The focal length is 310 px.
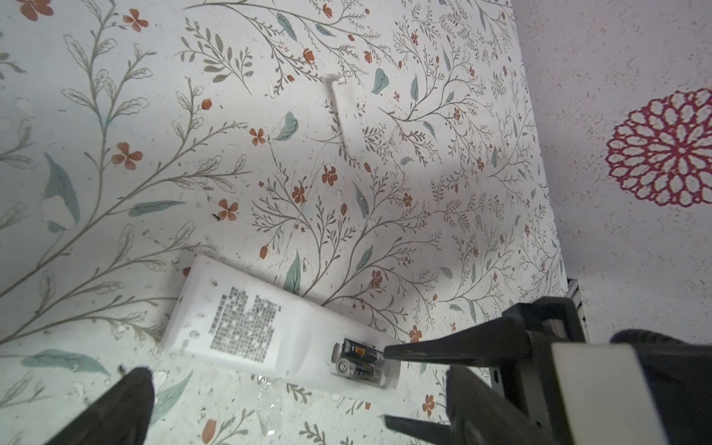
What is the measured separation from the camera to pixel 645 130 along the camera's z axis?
0.595m

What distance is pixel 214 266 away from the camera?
0.159m

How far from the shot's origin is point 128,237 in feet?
0.469

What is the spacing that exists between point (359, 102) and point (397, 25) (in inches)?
4.76

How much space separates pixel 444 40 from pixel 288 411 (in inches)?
16.94

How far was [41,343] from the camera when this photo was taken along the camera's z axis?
0.116 metres

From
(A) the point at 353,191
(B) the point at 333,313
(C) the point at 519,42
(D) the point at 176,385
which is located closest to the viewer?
(D) the point at 176,385

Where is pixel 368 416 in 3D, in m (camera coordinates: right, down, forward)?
(0.008, 0.147, 0.258)

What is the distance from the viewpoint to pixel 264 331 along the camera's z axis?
175mm

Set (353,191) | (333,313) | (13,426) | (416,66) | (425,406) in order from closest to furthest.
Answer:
(13,426) → (333,313) → (353,191) → (425,406) → (416,66)

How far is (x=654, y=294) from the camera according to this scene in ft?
2.100

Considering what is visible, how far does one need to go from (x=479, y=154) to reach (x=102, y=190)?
1.435 ft

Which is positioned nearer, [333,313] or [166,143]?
[166,143]

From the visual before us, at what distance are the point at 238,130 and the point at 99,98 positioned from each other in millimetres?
78

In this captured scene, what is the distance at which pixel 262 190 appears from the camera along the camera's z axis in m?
0.203

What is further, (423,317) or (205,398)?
(423,317)

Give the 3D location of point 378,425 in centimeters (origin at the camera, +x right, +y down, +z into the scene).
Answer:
(1.6, 15.7, 26.5)

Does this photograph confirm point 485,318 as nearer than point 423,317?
No

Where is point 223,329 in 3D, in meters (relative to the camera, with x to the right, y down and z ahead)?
(-0.073, 0.055, 0.159)

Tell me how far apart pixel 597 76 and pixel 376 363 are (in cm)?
64.9

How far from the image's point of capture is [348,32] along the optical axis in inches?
11.09

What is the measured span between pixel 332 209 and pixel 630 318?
0.687 meters

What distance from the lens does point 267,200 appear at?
0.205 meters
